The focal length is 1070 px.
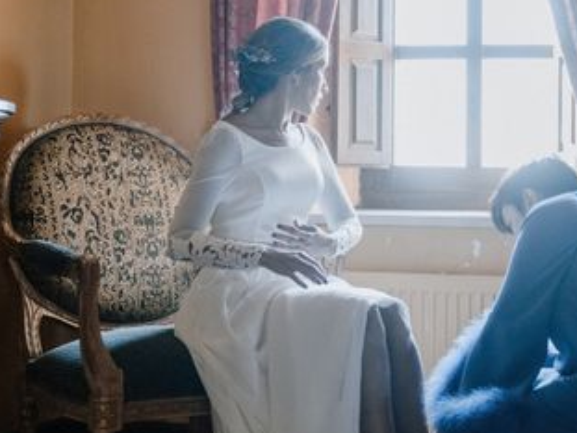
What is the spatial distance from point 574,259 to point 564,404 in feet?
1.07

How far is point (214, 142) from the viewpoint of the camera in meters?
2.79

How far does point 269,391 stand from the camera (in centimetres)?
256

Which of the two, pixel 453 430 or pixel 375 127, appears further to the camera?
pixel 375 127

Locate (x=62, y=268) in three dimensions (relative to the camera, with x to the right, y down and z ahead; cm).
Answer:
(-56, 13, 276)

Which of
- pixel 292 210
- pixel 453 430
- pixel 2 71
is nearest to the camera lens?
pixel 453 430

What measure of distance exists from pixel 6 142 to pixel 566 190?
75.8 inches

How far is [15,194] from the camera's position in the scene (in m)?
3.20

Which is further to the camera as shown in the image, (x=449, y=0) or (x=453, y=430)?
(x=449, y=0)

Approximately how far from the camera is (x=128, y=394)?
2651 millimetres

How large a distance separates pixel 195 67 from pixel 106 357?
149cm

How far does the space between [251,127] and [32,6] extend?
1239 millimetres

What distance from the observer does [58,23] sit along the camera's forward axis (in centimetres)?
391

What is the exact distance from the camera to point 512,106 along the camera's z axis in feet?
13.1

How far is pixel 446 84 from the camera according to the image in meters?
4.07

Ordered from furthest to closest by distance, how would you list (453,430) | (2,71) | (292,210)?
(2,71)
(292,210)
(453,430)

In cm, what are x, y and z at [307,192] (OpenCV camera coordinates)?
(5, -7, 293)

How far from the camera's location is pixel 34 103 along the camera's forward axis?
378cm

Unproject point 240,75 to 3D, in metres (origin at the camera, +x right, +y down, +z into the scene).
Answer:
(-0.13, -0.39, 2.93)

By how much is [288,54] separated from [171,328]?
0.78m

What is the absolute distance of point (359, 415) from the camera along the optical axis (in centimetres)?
252

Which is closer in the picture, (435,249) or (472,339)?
(472,339)

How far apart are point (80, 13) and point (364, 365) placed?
80.9 inches
